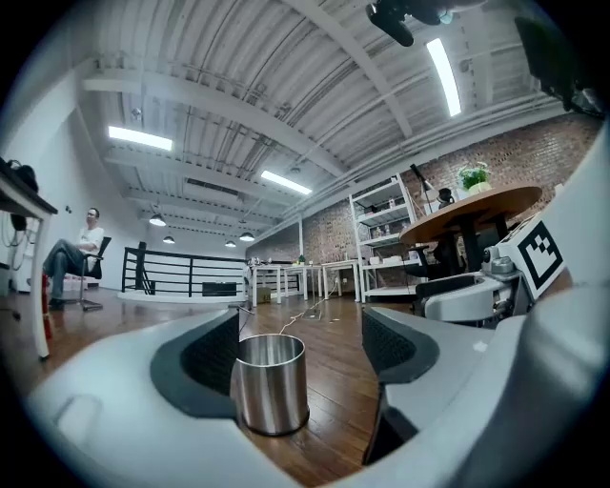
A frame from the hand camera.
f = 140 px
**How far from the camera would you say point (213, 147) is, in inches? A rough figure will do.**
89 in.

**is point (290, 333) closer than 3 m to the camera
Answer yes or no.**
Yes.

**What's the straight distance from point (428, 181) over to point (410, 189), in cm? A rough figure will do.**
37 cm.

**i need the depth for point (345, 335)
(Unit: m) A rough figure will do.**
1.04 m.

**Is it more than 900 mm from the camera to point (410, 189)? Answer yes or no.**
Yes.

